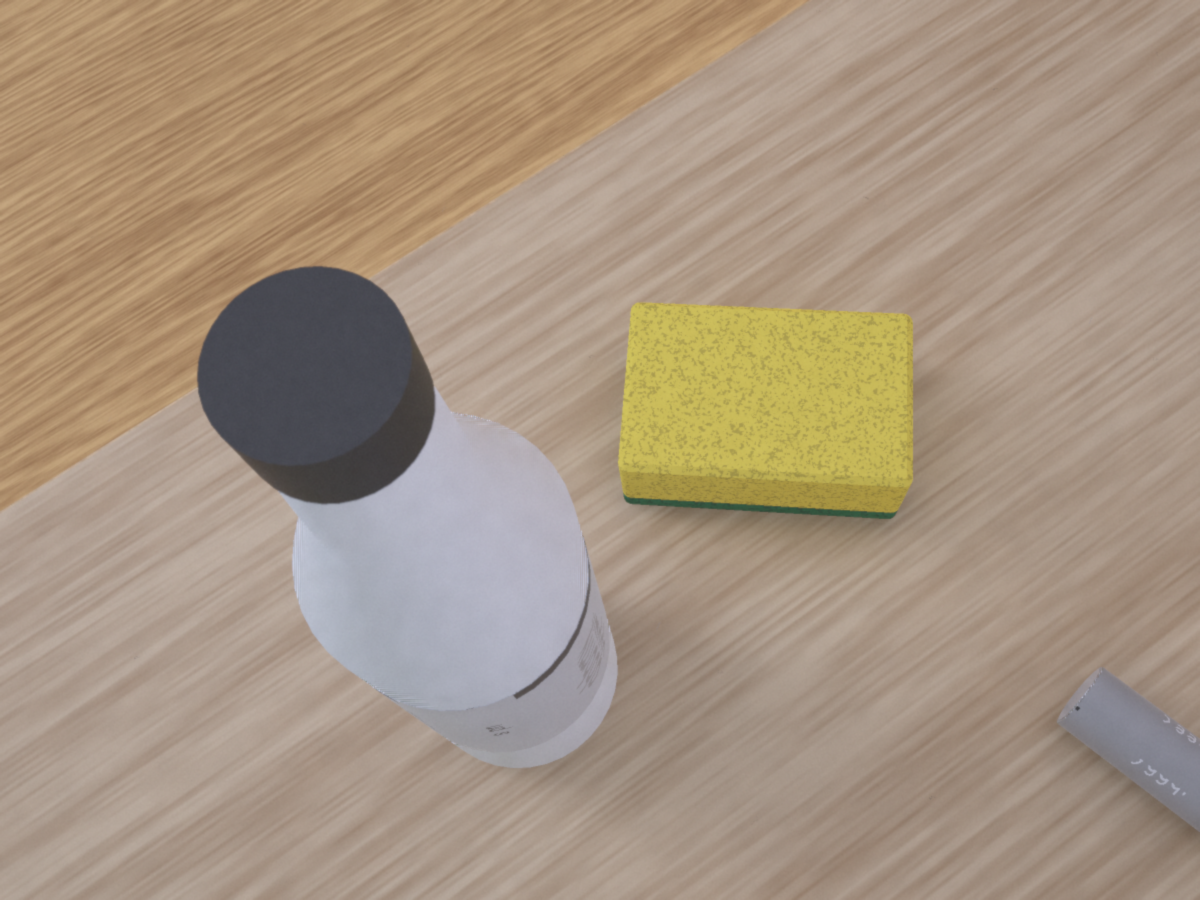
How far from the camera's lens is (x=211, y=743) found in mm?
387

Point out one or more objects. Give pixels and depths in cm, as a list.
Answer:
- sponge (768, 410): 37.5 cm

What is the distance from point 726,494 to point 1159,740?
0.139 meters

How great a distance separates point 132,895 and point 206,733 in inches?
1.98

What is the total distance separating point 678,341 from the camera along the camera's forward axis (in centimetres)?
38.5

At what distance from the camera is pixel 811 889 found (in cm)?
36.1

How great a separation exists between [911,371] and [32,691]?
29.2 cm

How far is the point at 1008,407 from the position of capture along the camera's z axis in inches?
16.02

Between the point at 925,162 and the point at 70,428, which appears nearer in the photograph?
the point at 925,162

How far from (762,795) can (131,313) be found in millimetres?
923

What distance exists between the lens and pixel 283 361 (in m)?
0.173

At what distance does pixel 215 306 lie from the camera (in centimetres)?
112.8

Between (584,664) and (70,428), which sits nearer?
(584,664)

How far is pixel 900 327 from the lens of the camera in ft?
1.251

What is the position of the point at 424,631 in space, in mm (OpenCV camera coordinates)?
(-32, 34, 232)

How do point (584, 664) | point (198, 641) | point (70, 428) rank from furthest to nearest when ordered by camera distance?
point (70, 428) → point (198, 641) → point (584, 664)

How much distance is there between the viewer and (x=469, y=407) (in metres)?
0.420

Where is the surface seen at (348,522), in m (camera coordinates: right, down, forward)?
(-0.039, 0.011, 0.193)
